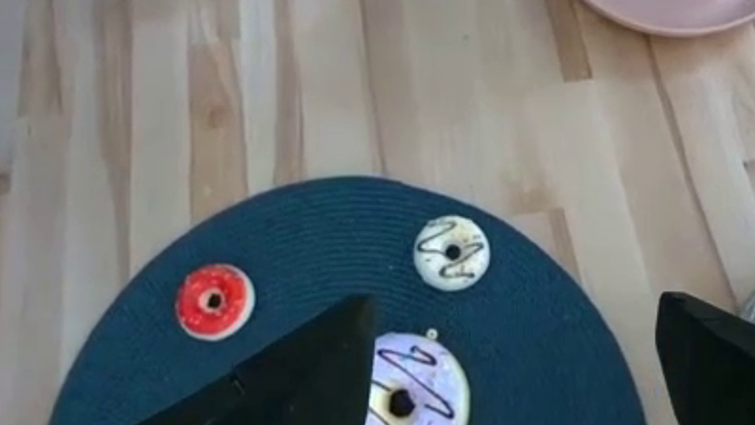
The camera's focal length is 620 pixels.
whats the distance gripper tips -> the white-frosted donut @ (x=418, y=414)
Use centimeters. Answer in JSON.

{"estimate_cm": 27.1}

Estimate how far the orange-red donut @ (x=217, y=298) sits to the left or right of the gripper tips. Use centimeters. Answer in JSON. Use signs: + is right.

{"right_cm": -17.6}

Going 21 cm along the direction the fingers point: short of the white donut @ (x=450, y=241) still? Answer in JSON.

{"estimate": true}

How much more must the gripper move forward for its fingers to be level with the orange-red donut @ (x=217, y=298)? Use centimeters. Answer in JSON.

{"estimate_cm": 26.0}

